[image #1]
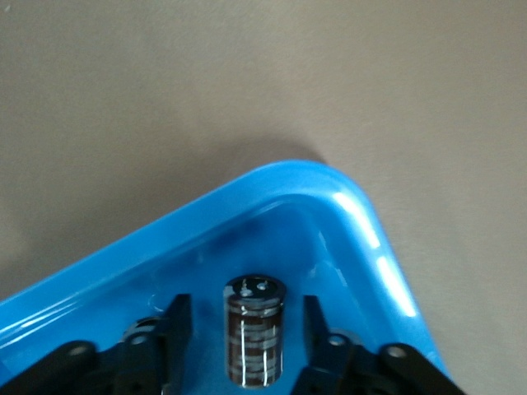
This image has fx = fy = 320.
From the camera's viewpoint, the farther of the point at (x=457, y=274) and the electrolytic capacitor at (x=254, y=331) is the point at (x=457, y=274).
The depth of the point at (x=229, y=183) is 12.4 cm.
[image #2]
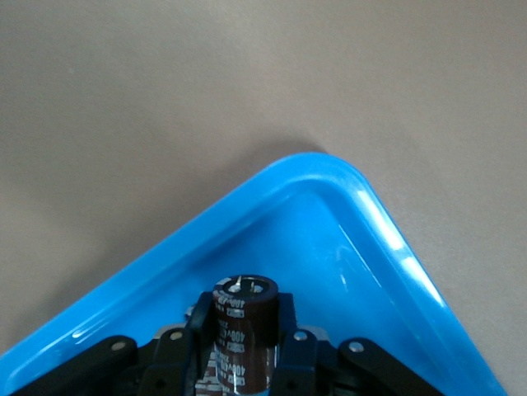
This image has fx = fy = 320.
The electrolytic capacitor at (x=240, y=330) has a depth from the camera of 13.0 cm.
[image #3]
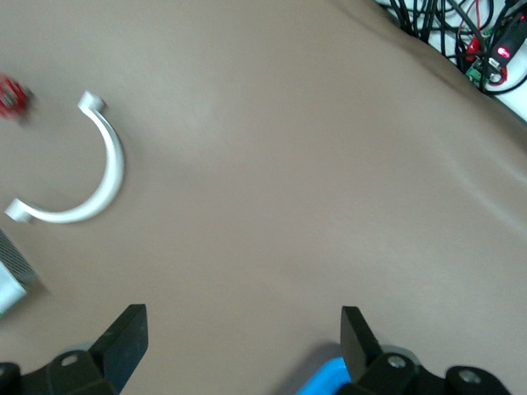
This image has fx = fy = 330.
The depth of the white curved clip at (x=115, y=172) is 43.8 cm.
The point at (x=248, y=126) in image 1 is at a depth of 15.1 cm.
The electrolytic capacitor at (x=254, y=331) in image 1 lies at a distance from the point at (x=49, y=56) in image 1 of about 15.3 cm.
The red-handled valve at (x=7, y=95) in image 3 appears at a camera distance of 42.4 cm.
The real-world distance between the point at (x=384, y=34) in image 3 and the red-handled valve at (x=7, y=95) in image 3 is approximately 50.5 cm.
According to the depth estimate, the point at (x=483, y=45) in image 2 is 17.3 cm from the camera.
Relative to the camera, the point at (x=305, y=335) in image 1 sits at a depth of 14.7 cm.
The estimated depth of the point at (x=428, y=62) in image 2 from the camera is 17.6 cm.
